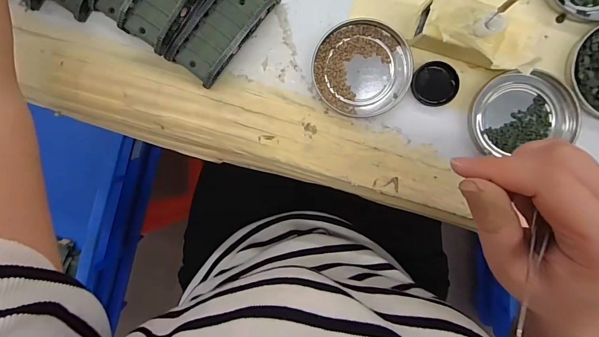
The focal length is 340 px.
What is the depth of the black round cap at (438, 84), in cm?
27.8
